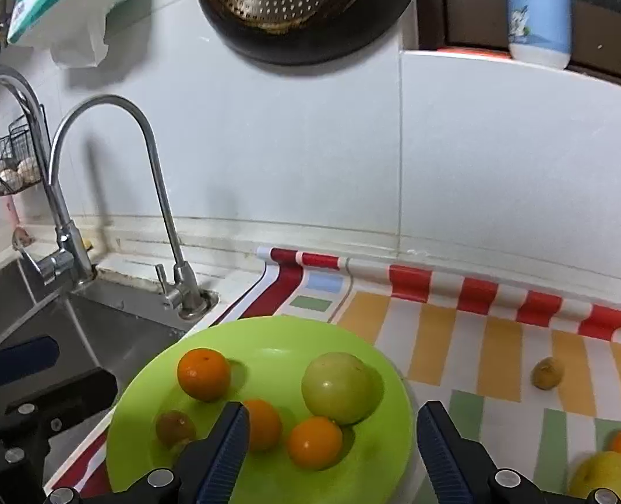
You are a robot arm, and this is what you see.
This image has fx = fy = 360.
the depth at the point at 254,131? (Unit: mm) Answer in JSON. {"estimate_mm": 379}
What's the straight distance from the point at 571,432 over to the point at 110,85? (Unit: mm) Answer in JSON. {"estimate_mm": 670}
Depth to the point at 87,75, please. (Unit: mm) Answer in JSON. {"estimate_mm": 447}
Can you see whether the point at 110,85 or the point at 571,432 is farther from the camera? Answer in JSON. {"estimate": "point at 110,85"}
Tell me the distance from the camera to the point at 393,479. (Unit: mm) Answer in JSON. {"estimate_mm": 169}
Report the depth value at the point at 426,163. (Unit: mm) Answer in JSON. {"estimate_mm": 316}
How far into the scene is the point at 388,309, counting from the camera? (Unit: mm) Answer in JSON. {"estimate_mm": 350}
